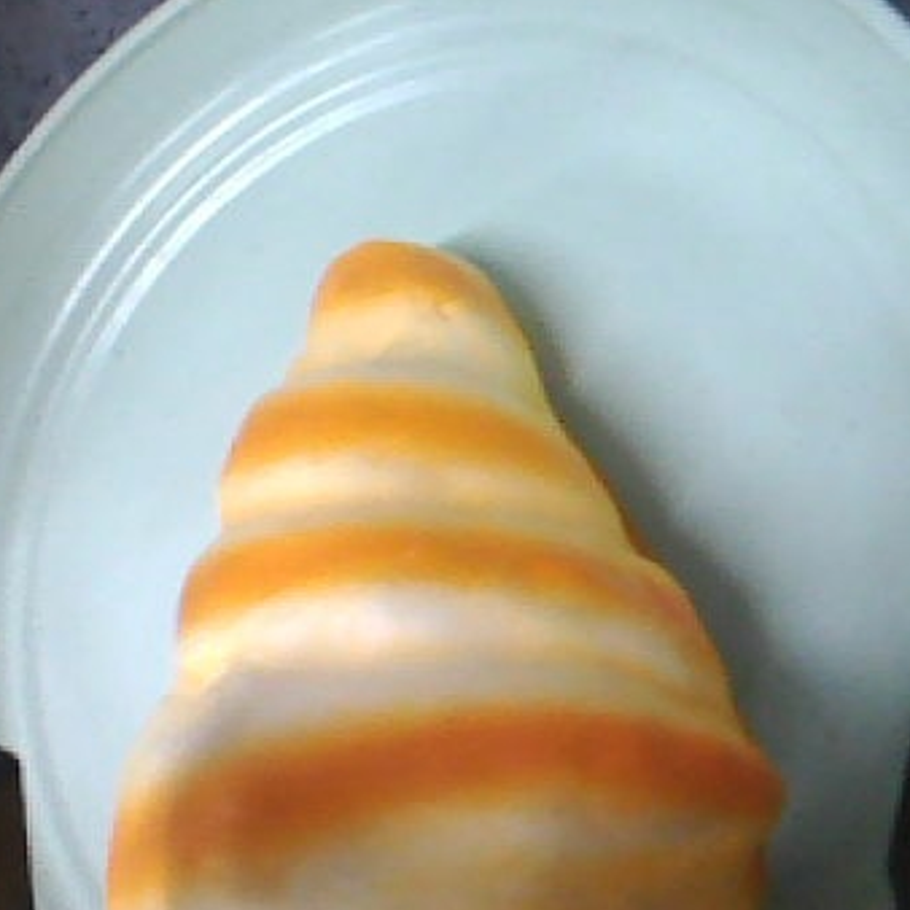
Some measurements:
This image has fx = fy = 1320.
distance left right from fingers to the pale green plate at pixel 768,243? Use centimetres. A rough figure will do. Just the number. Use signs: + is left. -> -4
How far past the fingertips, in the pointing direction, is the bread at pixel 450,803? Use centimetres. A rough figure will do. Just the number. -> 1
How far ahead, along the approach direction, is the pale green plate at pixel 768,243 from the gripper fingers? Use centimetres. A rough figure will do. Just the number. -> 9
